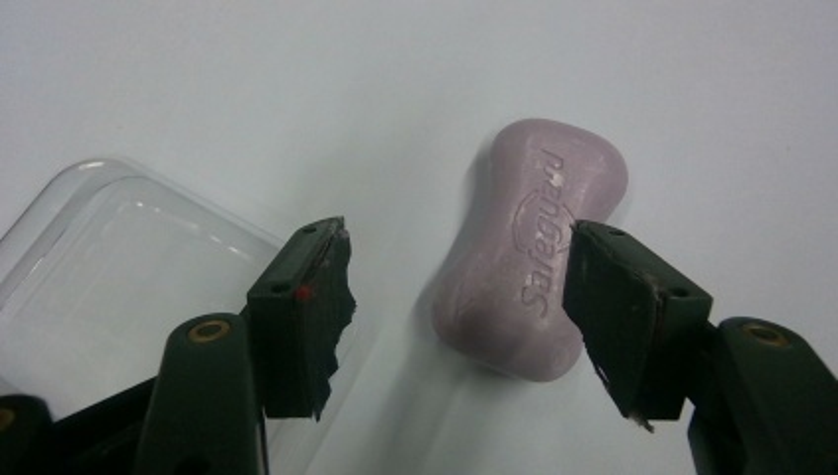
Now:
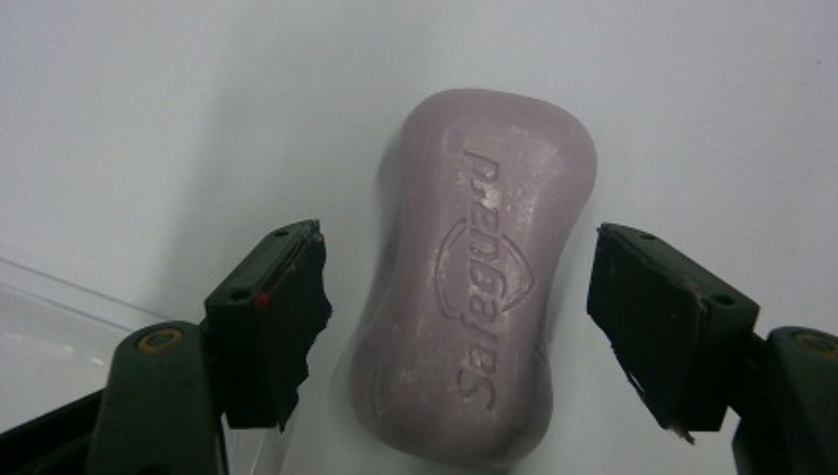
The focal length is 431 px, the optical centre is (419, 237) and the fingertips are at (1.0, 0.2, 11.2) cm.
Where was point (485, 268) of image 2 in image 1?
[548, 223]
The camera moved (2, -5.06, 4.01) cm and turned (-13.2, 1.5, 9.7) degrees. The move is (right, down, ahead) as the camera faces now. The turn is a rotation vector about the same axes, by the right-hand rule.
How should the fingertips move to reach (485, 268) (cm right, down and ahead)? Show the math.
In image 1: (548, 223)
Lens distortion: small
Corrected for the turn = (548, 223) rotated by (13.2, -1.5, -9.7) degrees = (528, 100)
Shift in y = 100 - 268 = -168 px
Pixels from centre = 100 - 237 = -137 px
Depth = (focal length × move down - pixels from centre × move ahead) / shift = (431 × (-5.06) - (-137) × 4.01) / (-168) = (-2180.86 - (-549.37)) / (-168) = -1631.49 / (-168) = 9.7 cm
Right of the camera = (x - centre x) × depth / focal length = (485 - 419) × 9.7 / 431 = 1.5 cm
Down from the camera = (y - centre y) × depth / focal length = (268 - 237) × 9.7 / 431 = 0.7 cm
From the fingertips = (right, down, depth) - fingertips = (1.5, 0.7, 9.7) - (1.0, 0.2, 11.2) = (0.5, 0.5, -1.5) cm
Between the fingers? yes
